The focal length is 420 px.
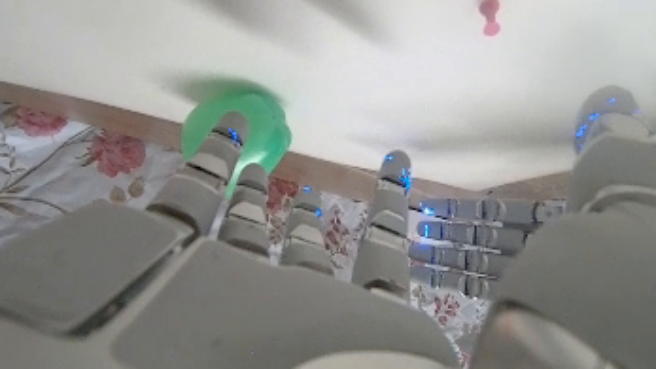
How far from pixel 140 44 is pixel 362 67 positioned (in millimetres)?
136

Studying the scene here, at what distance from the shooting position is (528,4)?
0.18 m

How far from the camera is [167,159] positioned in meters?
0.57

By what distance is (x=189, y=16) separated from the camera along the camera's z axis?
22.6 cm

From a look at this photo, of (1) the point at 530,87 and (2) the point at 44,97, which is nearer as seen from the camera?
(1) the point at 530,87

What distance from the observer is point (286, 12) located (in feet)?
0.70

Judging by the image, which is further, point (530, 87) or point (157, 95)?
point (157, 95)

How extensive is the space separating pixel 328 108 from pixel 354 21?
117 mm

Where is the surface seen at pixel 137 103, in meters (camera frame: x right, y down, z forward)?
(-0.160, -0.064, 0.366)

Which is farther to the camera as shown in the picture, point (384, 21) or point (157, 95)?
point (157, 95)

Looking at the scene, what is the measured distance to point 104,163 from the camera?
527mm

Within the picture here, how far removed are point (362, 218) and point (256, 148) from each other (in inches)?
20.10

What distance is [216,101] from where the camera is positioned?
0.987ft

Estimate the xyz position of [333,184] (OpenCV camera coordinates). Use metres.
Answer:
(0.012, -0.001, 0.691)

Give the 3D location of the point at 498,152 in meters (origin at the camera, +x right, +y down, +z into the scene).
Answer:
(0.152, -0.027, 0.367)

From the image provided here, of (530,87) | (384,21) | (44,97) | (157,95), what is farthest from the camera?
(44,97)

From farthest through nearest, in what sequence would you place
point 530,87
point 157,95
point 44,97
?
point 44,97, point 157,95, point 530,87

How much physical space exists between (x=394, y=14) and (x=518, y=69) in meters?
0.08

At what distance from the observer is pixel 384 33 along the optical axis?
21.6 cm

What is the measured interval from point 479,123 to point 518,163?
0.343 feet

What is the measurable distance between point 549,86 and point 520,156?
13.5cm

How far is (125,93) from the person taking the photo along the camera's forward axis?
34.8cm

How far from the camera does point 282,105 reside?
32.9 cm
